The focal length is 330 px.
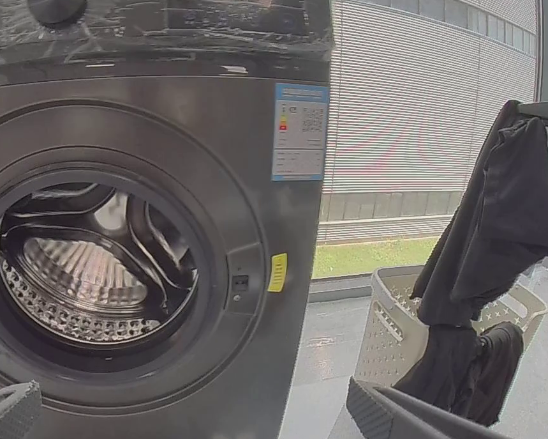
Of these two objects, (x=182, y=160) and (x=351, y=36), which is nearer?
(x=182, y=160)

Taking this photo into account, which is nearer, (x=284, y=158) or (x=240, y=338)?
(x=284, y=158)

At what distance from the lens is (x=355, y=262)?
1.357 meters

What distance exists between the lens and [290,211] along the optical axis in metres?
0.410

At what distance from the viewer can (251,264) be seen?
42.1 cm

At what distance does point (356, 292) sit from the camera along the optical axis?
52.20 inches

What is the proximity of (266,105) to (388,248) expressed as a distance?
118.3 centimetres

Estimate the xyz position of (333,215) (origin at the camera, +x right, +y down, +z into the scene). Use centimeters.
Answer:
(22.2, -1.6, 125.1)

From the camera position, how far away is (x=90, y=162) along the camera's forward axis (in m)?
0.315

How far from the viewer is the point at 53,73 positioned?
26.3cm

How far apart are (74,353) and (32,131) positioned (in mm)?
342

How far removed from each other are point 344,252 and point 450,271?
84.2 cm

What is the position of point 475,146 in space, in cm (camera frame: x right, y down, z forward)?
(90.4, -31.3, 140.1)

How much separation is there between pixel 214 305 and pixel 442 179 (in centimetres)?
127.1

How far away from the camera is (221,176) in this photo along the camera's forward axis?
1.204 feet

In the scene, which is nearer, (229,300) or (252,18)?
(252,18)

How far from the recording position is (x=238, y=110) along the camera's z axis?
0.347 meters
